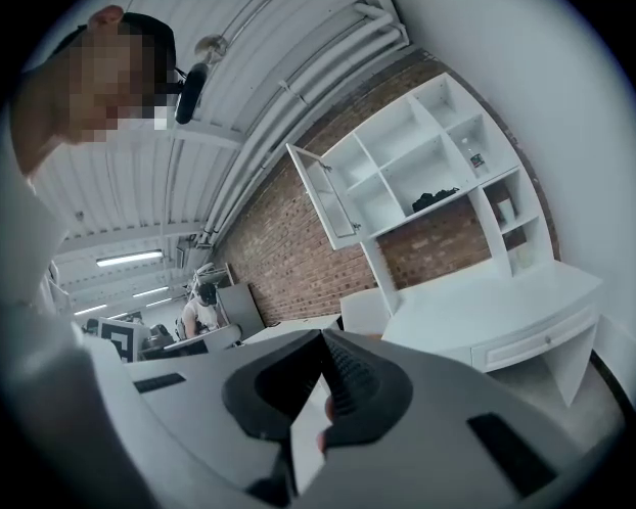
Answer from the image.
Please report the distance between the lens and the open shelves at pixel (430, 170). I need it in meters. Return JSON.
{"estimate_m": 0.78}
